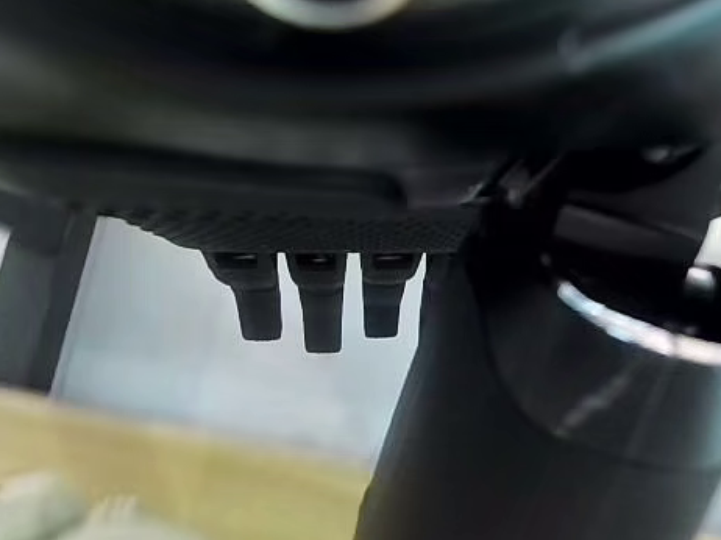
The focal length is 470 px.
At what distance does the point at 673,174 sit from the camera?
56 millimetres

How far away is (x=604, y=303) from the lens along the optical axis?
5.3 cm

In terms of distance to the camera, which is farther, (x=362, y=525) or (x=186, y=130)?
(x=362, y=525)

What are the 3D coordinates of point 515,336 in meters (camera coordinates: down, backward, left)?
(0.008, -0.053, -0.018)

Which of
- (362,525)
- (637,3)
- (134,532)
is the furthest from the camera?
(134,532)

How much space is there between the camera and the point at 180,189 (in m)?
0.062

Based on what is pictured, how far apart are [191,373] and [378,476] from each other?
20.0 cm

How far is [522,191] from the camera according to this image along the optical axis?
6.1 cm

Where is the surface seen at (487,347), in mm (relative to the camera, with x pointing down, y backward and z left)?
(9, -55, -15)

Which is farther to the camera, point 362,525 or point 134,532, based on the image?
point 134,532

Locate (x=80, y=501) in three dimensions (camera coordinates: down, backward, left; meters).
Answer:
(0.092, -0.186, 0.111)

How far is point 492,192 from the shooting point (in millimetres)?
64

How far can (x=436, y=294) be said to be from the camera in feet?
0.225

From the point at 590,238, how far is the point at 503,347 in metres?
0.017

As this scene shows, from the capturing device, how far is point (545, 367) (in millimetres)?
51

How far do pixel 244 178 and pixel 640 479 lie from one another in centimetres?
5.8

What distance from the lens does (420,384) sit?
66 millimetres

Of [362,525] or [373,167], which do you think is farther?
[362,525]

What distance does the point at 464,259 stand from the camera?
63 mm

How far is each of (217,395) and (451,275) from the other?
8.51 inches

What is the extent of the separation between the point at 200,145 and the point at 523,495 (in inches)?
2.20

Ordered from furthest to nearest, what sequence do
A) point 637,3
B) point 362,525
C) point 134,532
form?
point 134,532 > point 362,525 > point 637,3

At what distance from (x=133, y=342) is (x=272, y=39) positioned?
238 mm
